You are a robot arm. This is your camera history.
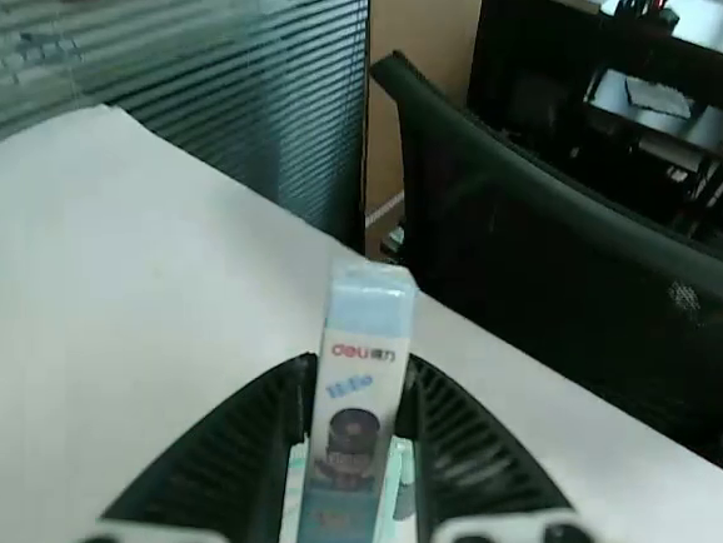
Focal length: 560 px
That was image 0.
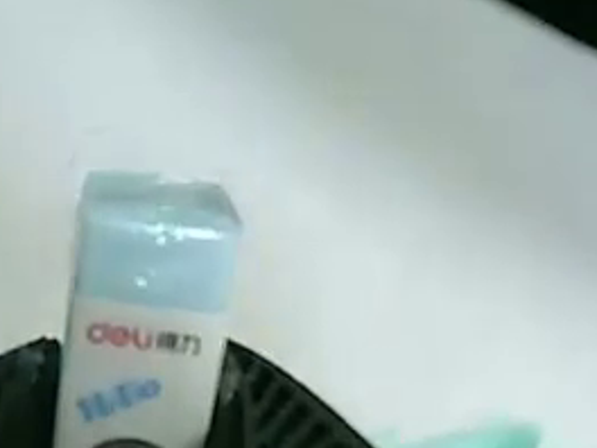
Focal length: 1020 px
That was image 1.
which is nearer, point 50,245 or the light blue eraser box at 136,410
light blue eraser box at 136,410

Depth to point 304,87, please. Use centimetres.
48.9

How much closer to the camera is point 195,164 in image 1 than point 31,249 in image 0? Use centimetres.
13.2

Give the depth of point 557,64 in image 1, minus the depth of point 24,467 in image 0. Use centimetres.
7.6

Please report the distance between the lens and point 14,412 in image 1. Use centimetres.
11.4

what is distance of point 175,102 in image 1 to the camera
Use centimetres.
47.7

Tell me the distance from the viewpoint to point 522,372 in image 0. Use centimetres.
56.2

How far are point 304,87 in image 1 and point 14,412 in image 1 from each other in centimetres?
38.7

